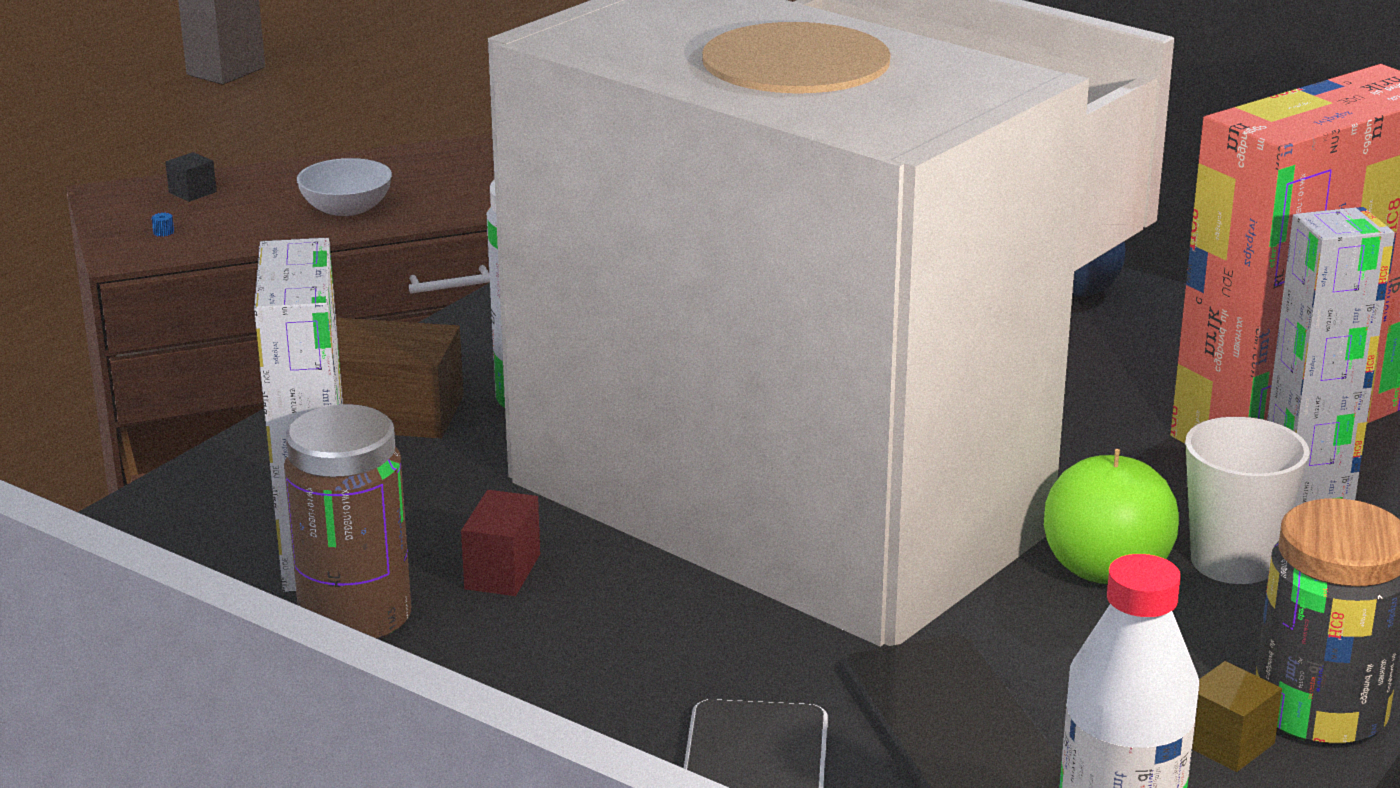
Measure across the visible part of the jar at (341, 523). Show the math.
Real size ≈ 6.0 cm
Edge pixels: (290, 527), (404, 519)
Apparent size = √((404 − 290)² + (527 − 519)²) = 114 px
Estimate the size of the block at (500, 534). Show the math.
Real size ≈ 5.9 cm
Edge pixels: (500, 491), (500, 593)
Apparent size = 593 − 491 = 102 px
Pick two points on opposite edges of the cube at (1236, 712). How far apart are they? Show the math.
Real size ≈ 5.0 cm
Edge pixels: (1229, 768), (1242, 669)
Apparent size = √((1242 − 1229)² + (768 − 669)²) = 100 px
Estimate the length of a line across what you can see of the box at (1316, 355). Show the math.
Real size ≈ 5.5 cm
Edge pixels: (1276, 350), (1374, 363)
Apparent size = √((1374 − 1276)² + (363 − 350)²) = 99 px
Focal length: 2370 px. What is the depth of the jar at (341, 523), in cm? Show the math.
Depth = focal length × real size / apparent size = 2370 × 6.0 / 114 = 124.7 cm
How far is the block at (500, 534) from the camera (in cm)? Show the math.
Depth = focal length × real size / apparent size = 2370 × 5.9 / 102 = 137.1 cm
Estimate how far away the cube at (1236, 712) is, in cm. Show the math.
Depth = focal length × real size / apparent size = 2370 × 5.0 / 100 = 118.5 cm
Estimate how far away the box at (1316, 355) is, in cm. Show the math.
Depth = focal length × real size / apparent size = 2370 × 5.5 / 99 = 131.7 cm
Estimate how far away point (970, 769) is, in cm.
116.8
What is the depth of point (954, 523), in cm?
128.6
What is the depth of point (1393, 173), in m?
1.409
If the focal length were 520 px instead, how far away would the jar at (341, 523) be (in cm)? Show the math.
Depth = focal length × real size / apparent size = 520 × 6.0 / 114 = 27.4 cm
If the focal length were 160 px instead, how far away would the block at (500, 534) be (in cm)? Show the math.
Depth = focal length × real size / apparent size = 160 × 5.9 / 102 = 9.3 cm
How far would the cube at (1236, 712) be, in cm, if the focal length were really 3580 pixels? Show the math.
Depth = focal length × real size / apparent size = 3580 × 5.0 / 100 = 179.0 cm
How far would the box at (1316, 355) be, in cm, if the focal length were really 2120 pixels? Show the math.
Depth = focal length × real size / apparent size = 2120 × 5.5 / 99 = 117.8 cm
